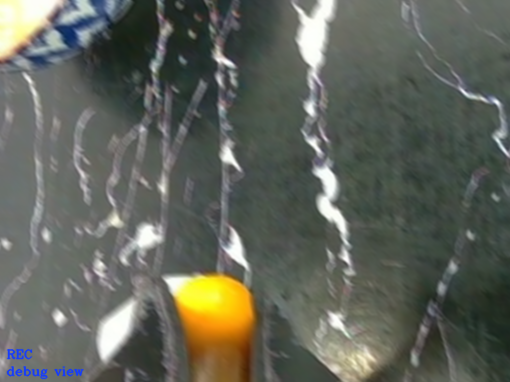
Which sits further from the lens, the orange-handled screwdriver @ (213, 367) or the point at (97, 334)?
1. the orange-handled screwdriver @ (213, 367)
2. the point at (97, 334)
2.
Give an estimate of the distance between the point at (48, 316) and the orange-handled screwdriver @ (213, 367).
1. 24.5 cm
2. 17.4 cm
2.
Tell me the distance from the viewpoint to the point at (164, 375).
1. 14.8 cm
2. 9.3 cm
2.
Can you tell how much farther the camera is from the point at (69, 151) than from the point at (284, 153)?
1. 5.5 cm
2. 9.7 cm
1.
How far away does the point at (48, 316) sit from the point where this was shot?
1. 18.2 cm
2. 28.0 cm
2.
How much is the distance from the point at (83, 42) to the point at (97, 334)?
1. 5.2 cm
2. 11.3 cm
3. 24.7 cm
2.
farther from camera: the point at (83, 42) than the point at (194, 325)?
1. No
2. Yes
2.
